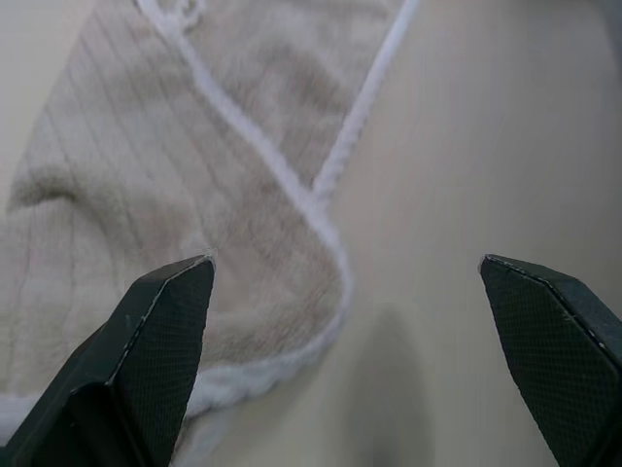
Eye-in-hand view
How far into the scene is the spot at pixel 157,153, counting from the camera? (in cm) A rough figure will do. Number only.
16
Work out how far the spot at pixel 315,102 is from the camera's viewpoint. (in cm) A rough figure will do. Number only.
18
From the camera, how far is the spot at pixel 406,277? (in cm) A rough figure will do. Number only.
13
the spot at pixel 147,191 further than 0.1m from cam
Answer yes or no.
Yes
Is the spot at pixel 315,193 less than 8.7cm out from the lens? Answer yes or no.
No
